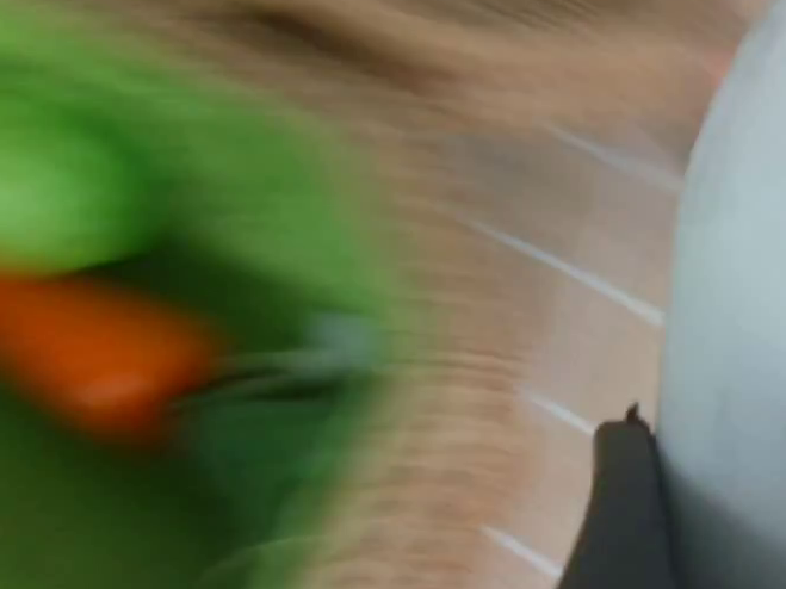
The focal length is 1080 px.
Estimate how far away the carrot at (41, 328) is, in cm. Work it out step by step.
Physical span ≈ 2.9 cm
Endpoints: (15, 387), (64, 277)
Span in the image = √((64 - 15)² + (387 - 277)²) = 120 px
Distance from the camera = focal length × physical span / span in the image = 1080 × 2.9 / 120 = 26.1 cm
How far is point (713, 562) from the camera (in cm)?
10.5
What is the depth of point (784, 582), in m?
0.100
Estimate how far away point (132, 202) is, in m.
0.268
